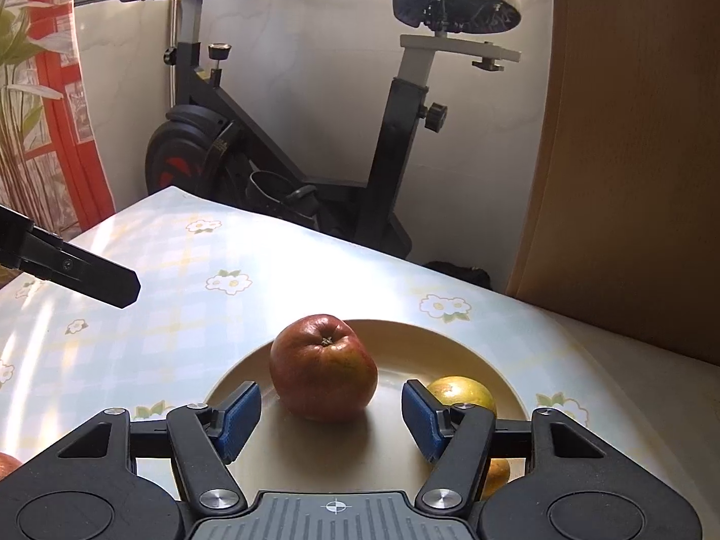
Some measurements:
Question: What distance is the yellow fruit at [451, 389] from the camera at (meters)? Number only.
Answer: 0.186

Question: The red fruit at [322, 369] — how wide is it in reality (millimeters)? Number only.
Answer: 57

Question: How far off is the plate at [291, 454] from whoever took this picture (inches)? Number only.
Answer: 8.3

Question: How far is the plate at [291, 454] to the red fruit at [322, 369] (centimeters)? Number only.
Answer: 5.9

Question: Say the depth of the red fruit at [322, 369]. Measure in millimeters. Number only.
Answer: 200

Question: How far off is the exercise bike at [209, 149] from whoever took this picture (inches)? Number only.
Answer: 33.0

